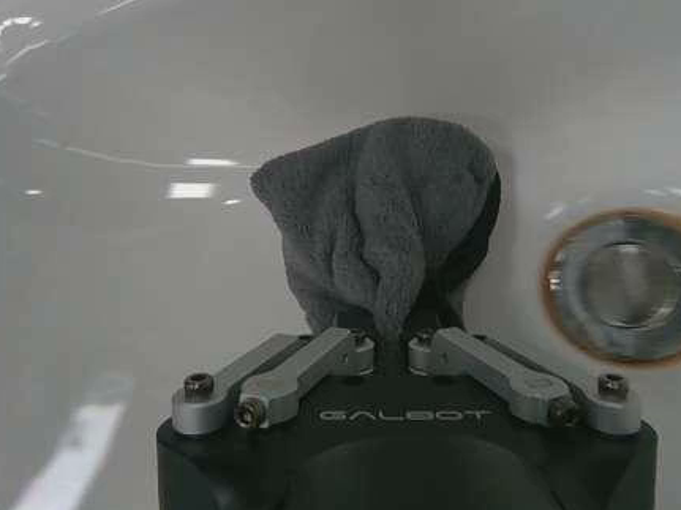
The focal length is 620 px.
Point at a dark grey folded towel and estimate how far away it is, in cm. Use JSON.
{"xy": [384, 220], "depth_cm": 20.2}
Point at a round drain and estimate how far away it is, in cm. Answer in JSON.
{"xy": [632, 285], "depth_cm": 22.7}
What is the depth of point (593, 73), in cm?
23.1
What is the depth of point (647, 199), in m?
0.23
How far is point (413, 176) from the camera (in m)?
0.22
